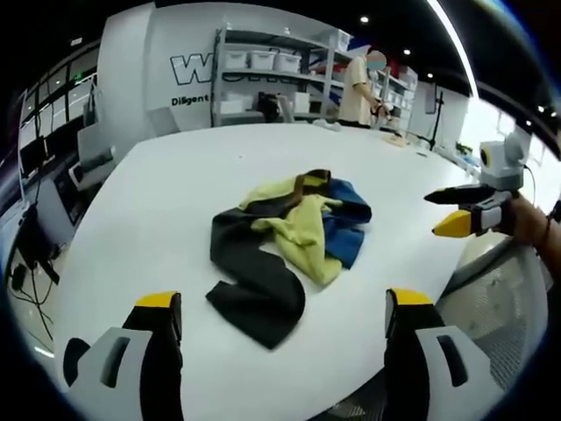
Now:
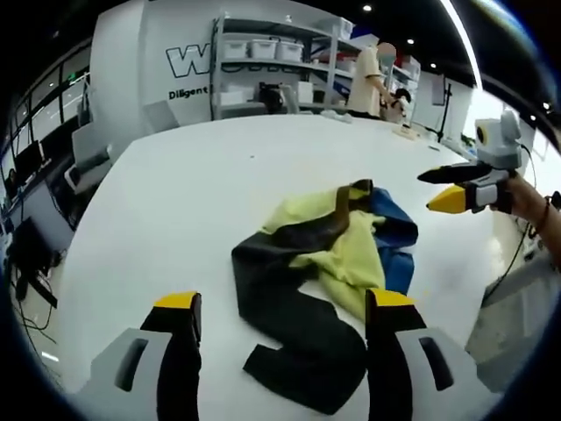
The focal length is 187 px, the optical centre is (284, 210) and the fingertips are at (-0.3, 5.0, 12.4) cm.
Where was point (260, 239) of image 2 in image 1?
[234, 210]
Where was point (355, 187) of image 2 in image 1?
[312, 175]
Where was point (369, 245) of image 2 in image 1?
[315, 215]
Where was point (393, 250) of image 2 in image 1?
[343, 224]
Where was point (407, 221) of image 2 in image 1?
[361, 204]
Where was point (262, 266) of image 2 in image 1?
[230, 225]
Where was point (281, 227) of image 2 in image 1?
[251, 202]
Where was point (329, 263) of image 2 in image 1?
[282, 227]
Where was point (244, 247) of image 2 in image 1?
[221, 215]
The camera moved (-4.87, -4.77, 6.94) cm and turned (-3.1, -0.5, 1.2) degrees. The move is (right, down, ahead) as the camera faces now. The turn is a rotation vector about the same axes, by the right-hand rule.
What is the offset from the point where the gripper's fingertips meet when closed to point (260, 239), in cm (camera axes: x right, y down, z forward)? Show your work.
Same point in image 1: (234, 210)
Lens distortion: small
With the camera's turn undone = (234, 210) rotated by (3.1, 0.5, -1.2) degrees = (236, 201)
Shift in y = 201 − 239 = -38 px
Pixels from centre = 201 − 210 = -9 px
Depth = (focal length × move down − pixels from centre × move ahead) ÷ shift = (187 × (-4.77) − (-9) × 6.94) ÷ (-38) = (-891.99 − (-62.46)) ÷ (-38) = -829.53 ÷ (-38) = 21.8 cm
Right of the camera = (x − centre x) × depth ÷ focal length = (260 − 284) × 21.8 ÷ 187 = -2.8 cm
Down from the camera = (y − centre y) × depth ÷ focal length = (239 − 210) × 21.8 ÷ 187 = 3.4 cm
From the fingertips = (right, down, depth) − fingertips = (-2.8, 3.4, 21.8) − (-0.3, 5.0, 12.4) = (-2.5, -1.6, 9.4) cm
Is that point where the fingertips would close? no
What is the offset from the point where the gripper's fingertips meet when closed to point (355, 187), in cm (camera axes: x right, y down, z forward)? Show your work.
Same point in image 1: (312, 175)
Lens distortion: small
With the camera's turn undone = (312, 175) rotated by (3.1, 0.5, -1.2) degrees = (313, 164)
Shift in x = 313 − 355 = -42 px
Pixels from centre = 313 − 284 = 29 px
Depth = (focal length × move right − pixels from centre × move ahead) ÷ shift = (187 × (-4.87) − 29 × 6.94) ÷ (-42) = (-910.69 − 201.26) ÷ (-42) = -1111.95 ÷ (-42) = 26.5 cm
Right of the camera ≈ 10.6 cm
Down from the camera ≈ -3.5 cm
From the fingertips = (right, down, depth) − fingertips = (10.6, -3.5, 26.5) − (-0.3, 5.0, 12.4) = (10.9, -8.5, 14.1) cm
Is that point where the fingertips would close? no
